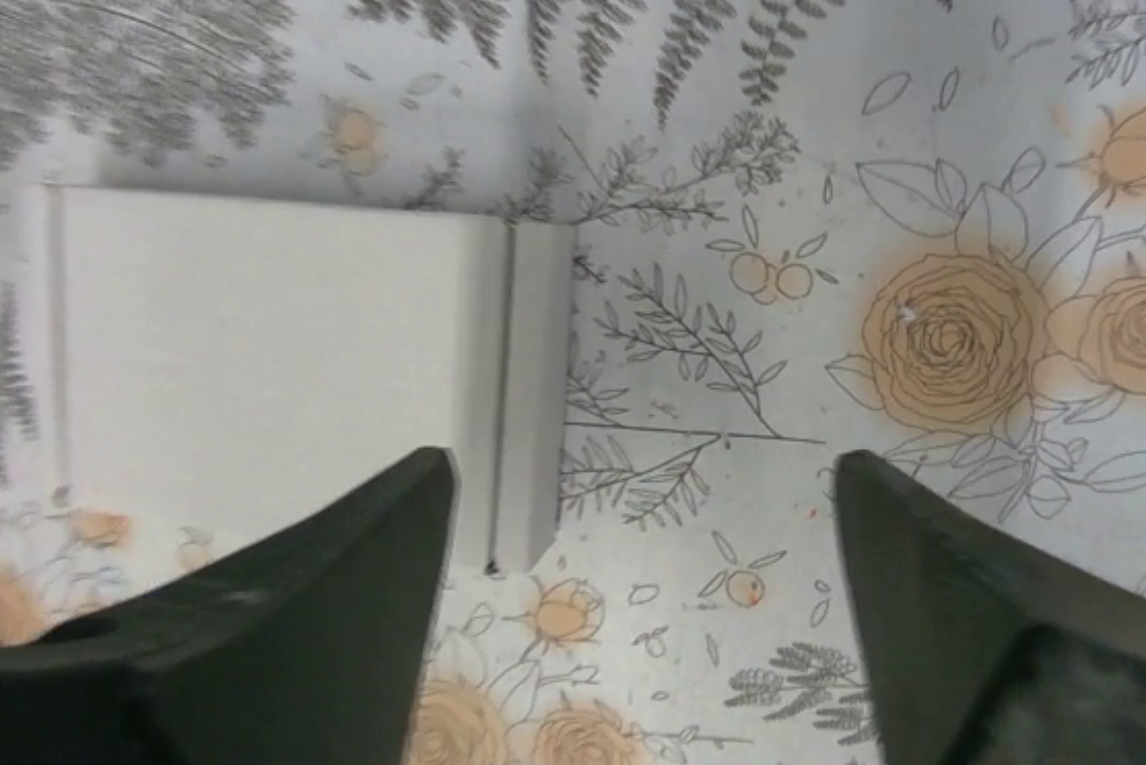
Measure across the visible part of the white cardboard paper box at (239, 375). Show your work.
Actual span ≈ 13.0 cm
Edge pixels: (53, 361), (564, 400)
Apparent span = sqrt((564 - 53)^2 + (400 - 361)^2) = 512 px
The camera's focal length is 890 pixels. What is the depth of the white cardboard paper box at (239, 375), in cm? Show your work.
Distance = focal length * actual span / apparent span = 890 * 13.0 / 512 = 22.6 cm
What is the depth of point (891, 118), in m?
0.198
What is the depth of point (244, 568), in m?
0.092
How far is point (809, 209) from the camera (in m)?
0.204
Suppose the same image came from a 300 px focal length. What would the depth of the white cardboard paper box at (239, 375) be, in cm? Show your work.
Distance = focal length * actual span / apparent span = 300 * 13.0 / 512 = 7.6 cm
